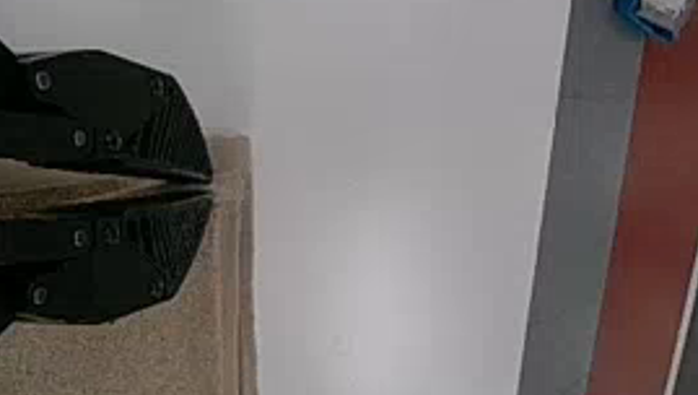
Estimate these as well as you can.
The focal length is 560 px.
Measured from the camera, the closer of the surface at (629, 68) and the surface at (359, 224) is the surface at (359, 224).
In this photo, of the surface at (546, 372) and the surface at (393, 94), the more distant one is the surface at (546, 372).
From the viewpoint of this photo, the surface at (631, 24) is 176.1 cm away.
From the surface at (393, 94) to the surface at (224, 53) it is 9.9 cm.
The camera is separated from the surface at (553, 35) by 37.3 cm.
In camera coordinates, the surface at (224, 53) has a depth of 25.5 cm.
Going straight from the surface at (546, 372) to the surface at (359, 224) covers 200.9 cm.
The distance separating the surface at (553, 35) and the surface at (629, 68) is roughly 173.4 cm.
